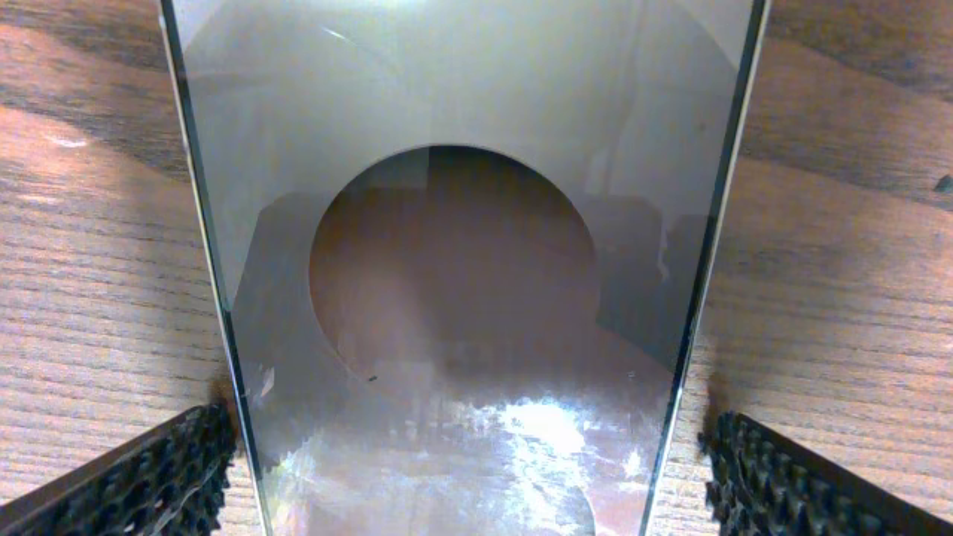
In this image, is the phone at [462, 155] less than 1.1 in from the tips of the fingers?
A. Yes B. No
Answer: B.
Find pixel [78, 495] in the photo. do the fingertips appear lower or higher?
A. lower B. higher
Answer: B.
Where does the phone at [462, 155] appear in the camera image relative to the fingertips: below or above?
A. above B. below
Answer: A.
